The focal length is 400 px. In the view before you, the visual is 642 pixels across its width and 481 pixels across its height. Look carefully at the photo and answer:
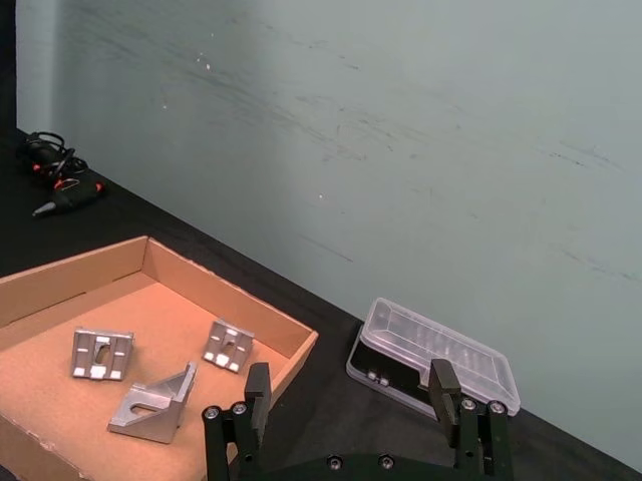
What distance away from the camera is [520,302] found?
2.157ft

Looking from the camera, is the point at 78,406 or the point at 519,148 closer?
the point at 78,406

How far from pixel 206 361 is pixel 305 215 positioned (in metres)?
0.476

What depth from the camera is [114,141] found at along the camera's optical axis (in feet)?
3.016

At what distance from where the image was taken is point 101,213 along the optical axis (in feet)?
1.570

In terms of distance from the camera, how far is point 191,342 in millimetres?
339

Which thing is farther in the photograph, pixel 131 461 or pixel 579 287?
pixel 579 287

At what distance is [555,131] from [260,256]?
1.882ft

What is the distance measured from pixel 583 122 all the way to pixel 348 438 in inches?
21.61

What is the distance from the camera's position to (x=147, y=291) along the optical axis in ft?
1.243

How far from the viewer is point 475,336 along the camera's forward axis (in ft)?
2.302

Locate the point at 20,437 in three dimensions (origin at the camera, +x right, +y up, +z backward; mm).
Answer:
(-148, -97, -193)

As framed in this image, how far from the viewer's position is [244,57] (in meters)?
0.748

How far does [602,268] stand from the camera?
59.9 cm

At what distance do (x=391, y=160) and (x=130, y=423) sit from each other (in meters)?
0.565

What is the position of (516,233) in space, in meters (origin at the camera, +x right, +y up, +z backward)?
(0.316, 0.012, -0.635)

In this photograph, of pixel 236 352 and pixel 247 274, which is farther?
pixel 247 274
